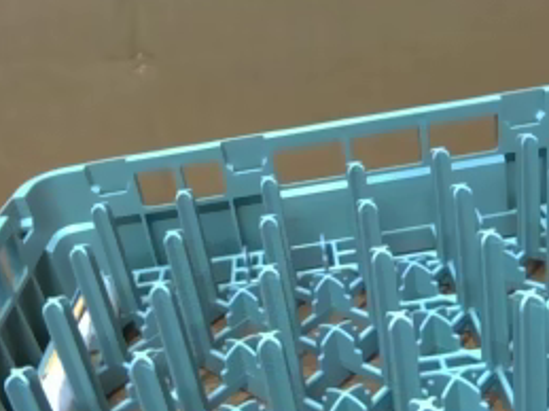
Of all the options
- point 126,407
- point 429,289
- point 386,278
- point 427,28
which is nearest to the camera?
point 386,278

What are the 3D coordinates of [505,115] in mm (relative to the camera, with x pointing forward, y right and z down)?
(440, 149, -58)

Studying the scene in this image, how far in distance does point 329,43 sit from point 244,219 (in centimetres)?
19.4

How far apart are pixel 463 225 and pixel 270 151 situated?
13.7 centimetres

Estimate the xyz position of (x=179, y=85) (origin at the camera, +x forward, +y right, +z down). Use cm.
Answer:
(60.1, -8.2, -10.4)

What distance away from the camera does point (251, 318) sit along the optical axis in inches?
17.21

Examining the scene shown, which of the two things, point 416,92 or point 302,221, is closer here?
point 302,221

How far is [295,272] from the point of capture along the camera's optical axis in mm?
471

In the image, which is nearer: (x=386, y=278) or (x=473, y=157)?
(x=386, y=278)

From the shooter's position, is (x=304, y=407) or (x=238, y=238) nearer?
(x=304, y=407)

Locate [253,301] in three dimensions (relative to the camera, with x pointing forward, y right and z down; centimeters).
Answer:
(43.3, -1.3, 6.1)

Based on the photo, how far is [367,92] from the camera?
0.602 m

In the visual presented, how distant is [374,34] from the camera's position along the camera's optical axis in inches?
22.88

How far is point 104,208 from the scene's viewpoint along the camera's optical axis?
17.87 inches

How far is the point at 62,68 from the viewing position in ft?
1.953

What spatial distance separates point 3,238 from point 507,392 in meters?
0.287

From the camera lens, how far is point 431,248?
48.1 centimetres

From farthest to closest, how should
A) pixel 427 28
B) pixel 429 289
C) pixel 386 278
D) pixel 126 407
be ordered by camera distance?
pixel 427 28
pixel 429 289
pixel 126 407
pixel 386 278

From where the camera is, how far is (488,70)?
594mm

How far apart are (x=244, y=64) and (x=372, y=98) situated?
4.53 inches

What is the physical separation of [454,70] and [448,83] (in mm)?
12

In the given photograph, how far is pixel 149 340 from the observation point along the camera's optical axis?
16.91 inches

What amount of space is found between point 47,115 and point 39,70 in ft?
0.131
